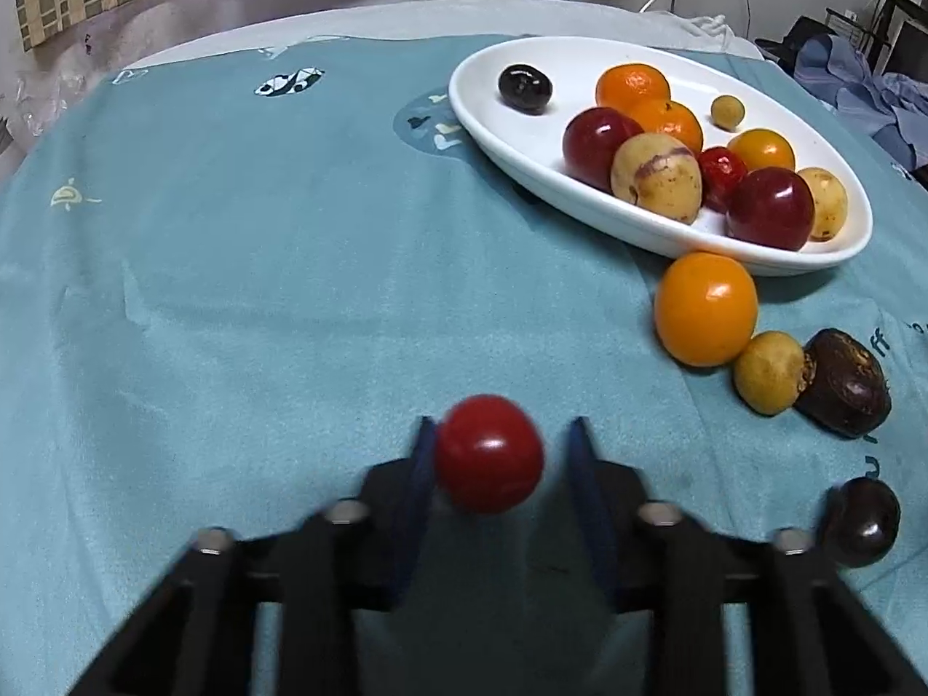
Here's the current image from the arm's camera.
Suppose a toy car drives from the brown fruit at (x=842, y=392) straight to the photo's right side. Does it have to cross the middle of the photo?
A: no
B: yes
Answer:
A
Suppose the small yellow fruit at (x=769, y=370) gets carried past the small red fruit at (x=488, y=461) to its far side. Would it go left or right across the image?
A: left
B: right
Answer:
A
